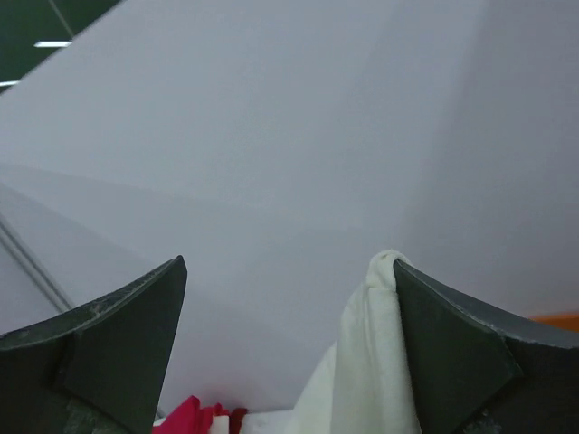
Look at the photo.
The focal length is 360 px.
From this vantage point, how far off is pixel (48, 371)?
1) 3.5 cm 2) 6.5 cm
2) 6.5 cm
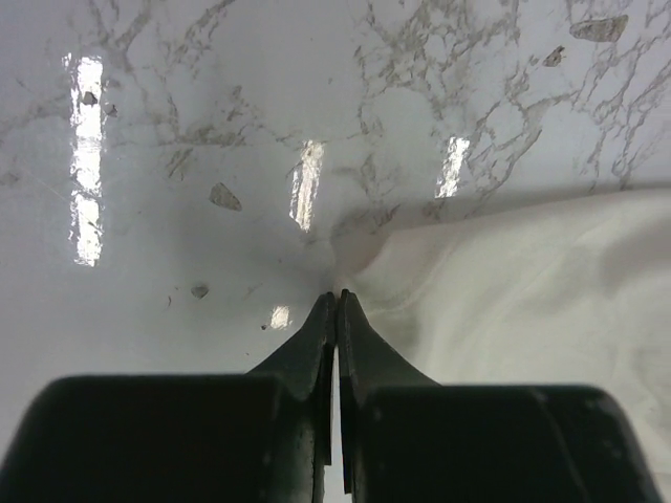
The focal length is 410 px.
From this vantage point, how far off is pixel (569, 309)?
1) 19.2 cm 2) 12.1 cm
1) 19.2 cm
